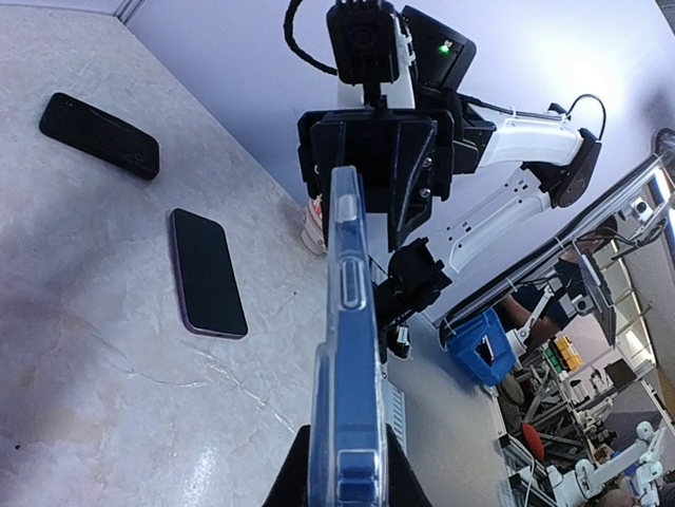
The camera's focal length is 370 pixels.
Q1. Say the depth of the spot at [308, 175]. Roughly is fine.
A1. Approx. 25 cm

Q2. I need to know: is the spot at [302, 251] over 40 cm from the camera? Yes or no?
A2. Yes

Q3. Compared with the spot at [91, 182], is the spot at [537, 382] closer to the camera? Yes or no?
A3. No

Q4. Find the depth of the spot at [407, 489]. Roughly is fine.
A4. Approx. 6 cm

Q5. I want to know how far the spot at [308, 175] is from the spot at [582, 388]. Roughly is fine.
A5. Approx. 408 cm

